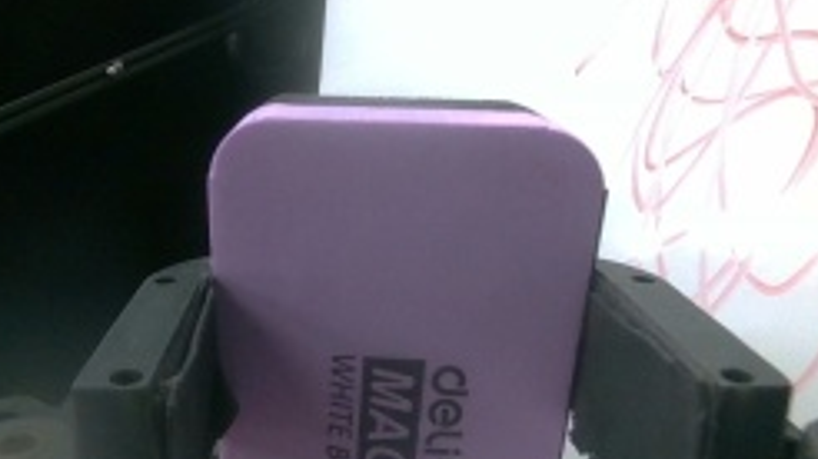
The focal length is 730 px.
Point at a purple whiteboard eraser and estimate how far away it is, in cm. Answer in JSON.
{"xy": [407, 211], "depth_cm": 8.4}
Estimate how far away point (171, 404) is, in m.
0.07
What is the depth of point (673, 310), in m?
0.08
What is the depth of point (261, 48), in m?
1.42
